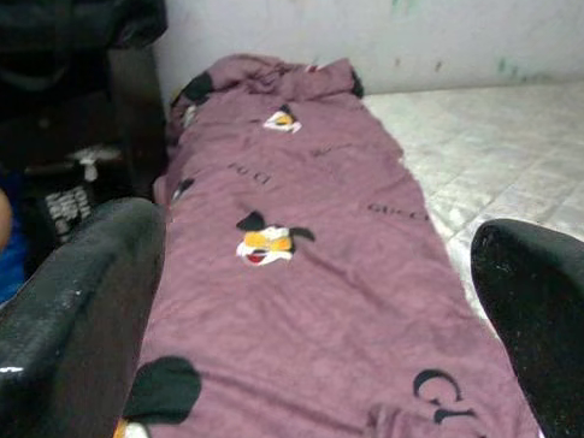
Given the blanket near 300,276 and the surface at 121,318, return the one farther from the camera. blanket near 300,276
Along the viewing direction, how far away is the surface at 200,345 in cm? 55.0
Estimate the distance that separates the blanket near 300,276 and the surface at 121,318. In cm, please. 57.6
